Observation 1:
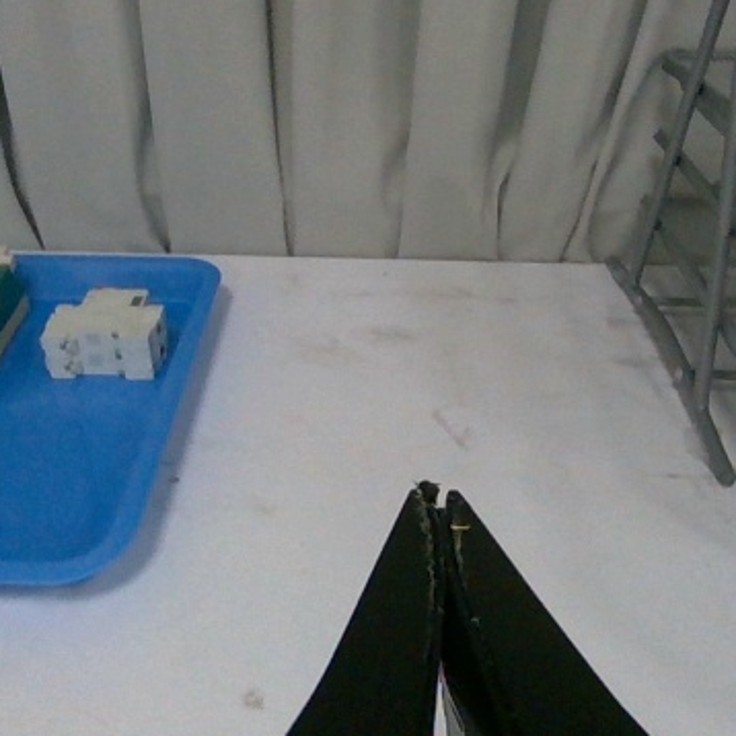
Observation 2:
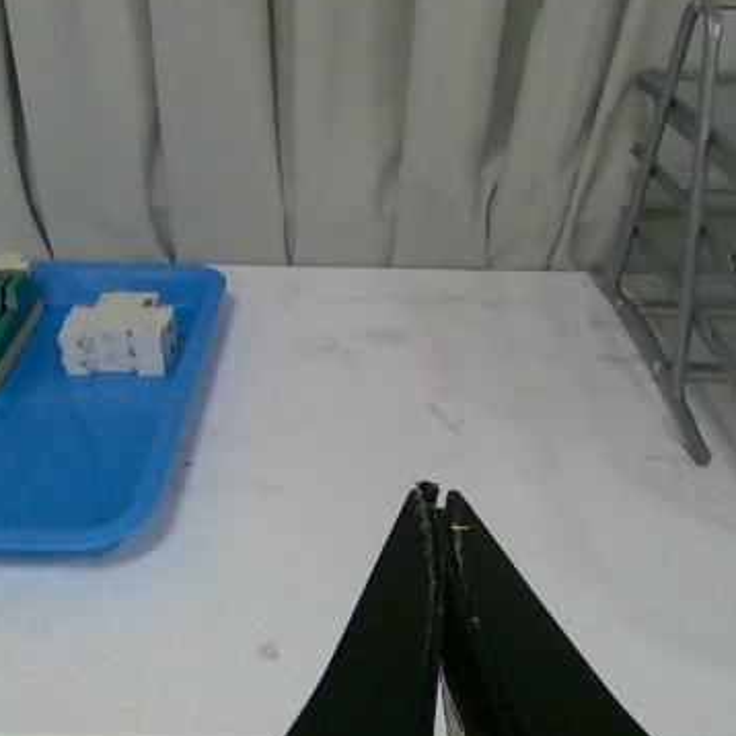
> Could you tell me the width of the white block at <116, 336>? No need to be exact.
Around 8 cm
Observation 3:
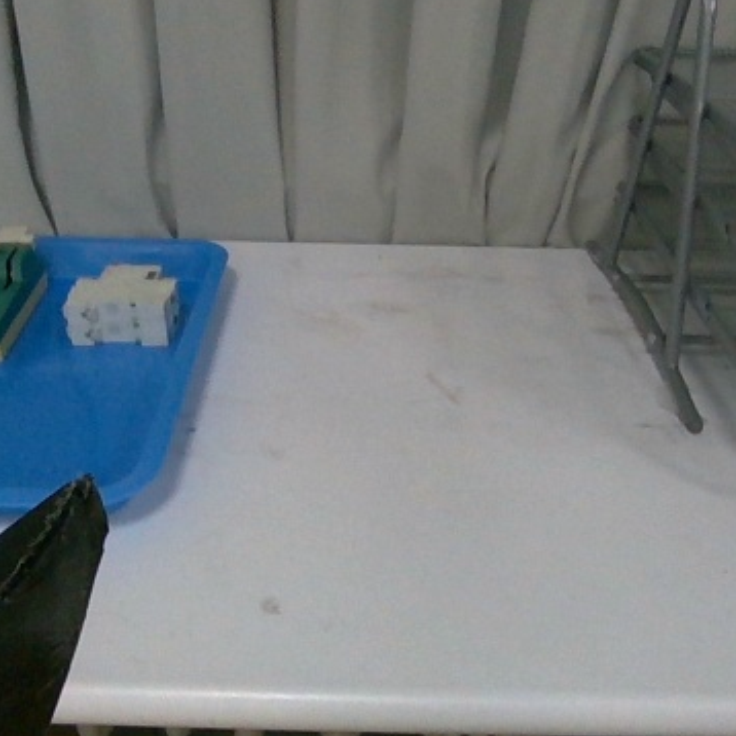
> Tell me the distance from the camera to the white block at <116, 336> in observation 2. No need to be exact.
Around 58 cm
